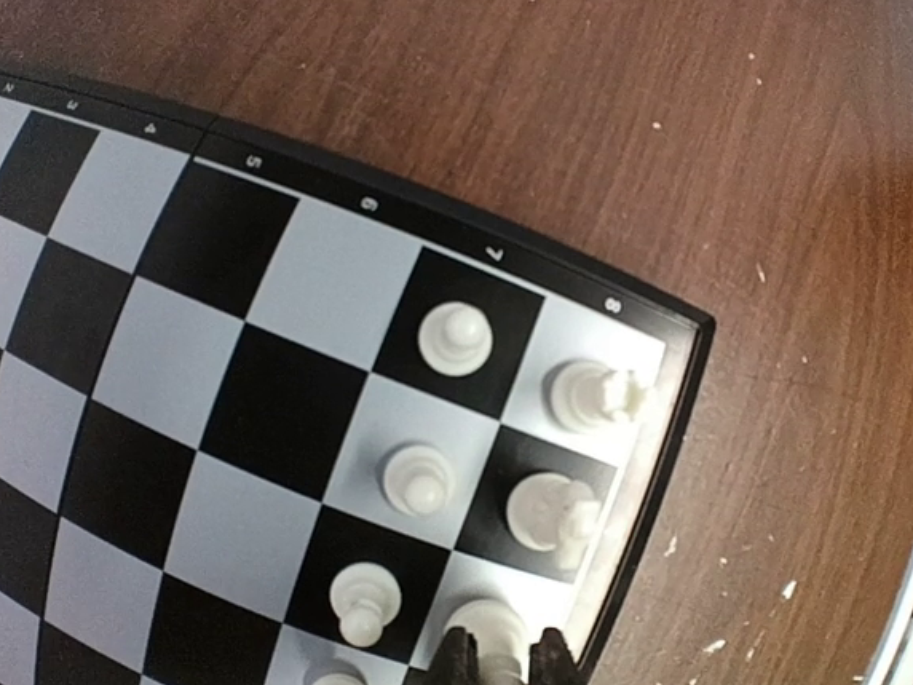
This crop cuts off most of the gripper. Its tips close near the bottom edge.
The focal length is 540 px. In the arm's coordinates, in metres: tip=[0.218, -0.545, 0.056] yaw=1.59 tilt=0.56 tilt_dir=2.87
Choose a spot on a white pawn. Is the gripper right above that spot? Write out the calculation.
White pawn: pixel (364, 593)
Going straight down, the gripper lands at: (504, 652)
Error right in the picture ≈ -0.028 m
Error up in the picture ≈ 0.007 m
Picture right, in the arm's axes = (cos(yaw), sin(yaw)) = (cos(1.59), sin(1.59)) = (-0.019, 1.000)
Picture up, in the arm's axes = (-sin(yaw), cos(yaw)) = (-1.000, -0.019)
Move = error right · picture right + error up · picture up = -0.028 · (-0.019, 1.000) + 0.007 · (-1.000, -0.019) = (-0.006, -0.028) m
Goal = tip + move = (0.218, -0.545) + (-0.006, -0.028) = (0.212, -0.573) m
Length of the move = √((-0.006)² + (-0.028)²) = 0.029 m
Lined up (within 0.02 m)? 0.029 ≥ 0.02, so no
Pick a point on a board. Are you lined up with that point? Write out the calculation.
Board: pixel (205, 289)
Going straight down, the gripper lands at: (504, 652)
Error right in the picture ≈ -0.067 m
Error up in the picture ≈ 0.073 m
Picture right, in the arm's axes = (cos(yaw), sin(yaw)) = (cos(1.59), sin(1.59)) = (-0.019, 1.000)
Picture up, in the arm's axes = (-sin(yaw), cos(yaw)) = (-1.000, -0.019)
Move = error right · picture right + error up · picture up = -0.067 · (-0.019, 1.000) + 0.073 · (-1.000, -0.019) = (-0.072, -0.068) m
Goal = tip + move = (0.218, -0.545) + (-0.072, -0.068) = (0.146, -0.613) m
Length of the move = √((-0.072)² + (-0.068)²) = 0.099 m
Lined up (within 0.02 m)? 0.099 ≥ 0.02, so no
